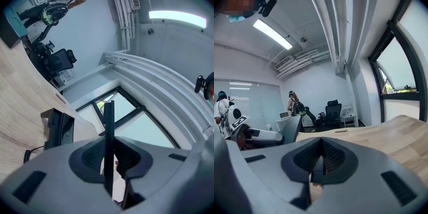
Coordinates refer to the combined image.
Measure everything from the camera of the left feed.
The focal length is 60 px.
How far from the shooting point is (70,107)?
0.513 metres

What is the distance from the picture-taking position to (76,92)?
5.193 ft

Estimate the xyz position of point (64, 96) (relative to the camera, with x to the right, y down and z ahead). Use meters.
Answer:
(-1.216, -0.293, 1.633)

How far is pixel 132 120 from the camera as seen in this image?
118.0 cm

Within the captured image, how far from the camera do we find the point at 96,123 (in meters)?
1.313

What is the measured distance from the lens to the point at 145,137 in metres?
0.973

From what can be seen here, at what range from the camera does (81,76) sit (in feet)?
5.377

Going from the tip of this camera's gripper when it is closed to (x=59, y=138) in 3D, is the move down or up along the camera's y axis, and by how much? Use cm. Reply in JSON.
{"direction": "down", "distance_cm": 4.9}

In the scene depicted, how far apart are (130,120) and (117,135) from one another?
14.56 inches

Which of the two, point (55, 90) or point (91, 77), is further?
point (91, 77)

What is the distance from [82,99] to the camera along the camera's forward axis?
146.2cm

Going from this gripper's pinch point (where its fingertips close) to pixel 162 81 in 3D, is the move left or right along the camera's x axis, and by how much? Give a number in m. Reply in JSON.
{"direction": "right", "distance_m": 0.855}

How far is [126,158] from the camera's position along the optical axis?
0.221 feet

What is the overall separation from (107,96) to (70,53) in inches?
55.75

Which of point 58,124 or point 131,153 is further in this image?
point 58,124

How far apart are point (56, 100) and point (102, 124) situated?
102.0 centimetres

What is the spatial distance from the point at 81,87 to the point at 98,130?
4.072 ft

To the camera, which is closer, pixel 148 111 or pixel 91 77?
pixel 148 111

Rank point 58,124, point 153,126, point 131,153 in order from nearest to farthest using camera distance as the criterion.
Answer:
point 131,153 → point 58,124 → point 153,126

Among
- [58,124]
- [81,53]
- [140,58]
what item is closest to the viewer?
[58,124]

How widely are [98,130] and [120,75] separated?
1.484 meters

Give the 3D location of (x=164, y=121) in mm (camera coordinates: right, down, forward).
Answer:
(995, 253, 843)

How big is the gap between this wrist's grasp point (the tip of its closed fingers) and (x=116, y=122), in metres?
1.084

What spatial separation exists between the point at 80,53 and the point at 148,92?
2.131 metres

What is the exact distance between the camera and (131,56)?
1015mm

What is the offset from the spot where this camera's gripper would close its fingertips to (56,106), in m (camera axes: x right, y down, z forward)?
(-0.317, -0.053, 0.217)

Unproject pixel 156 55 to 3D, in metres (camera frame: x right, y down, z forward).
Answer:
(1.529, -1.582, 1.294)
